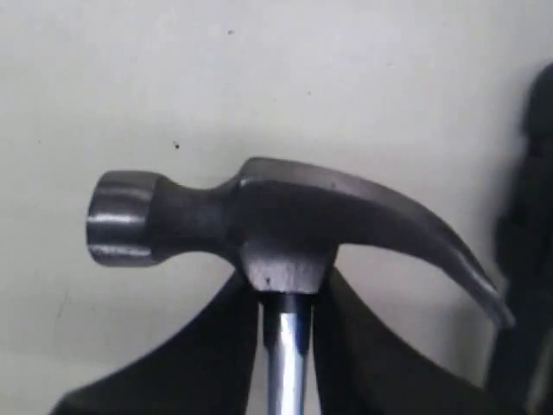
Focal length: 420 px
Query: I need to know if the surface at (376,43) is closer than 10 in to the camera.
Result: Yes
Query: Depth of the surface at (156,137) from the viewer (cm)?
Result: 15.6 cm
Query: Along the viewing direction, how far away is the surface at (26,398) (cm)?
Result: 17.4 cm
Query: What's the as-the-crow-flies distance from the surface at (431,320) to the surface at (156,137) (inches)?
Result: 5.3 in
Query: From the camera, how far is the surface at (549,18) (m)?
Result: 0.154 m
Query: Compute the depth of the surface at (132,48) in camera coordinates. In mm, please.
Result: 149 mm
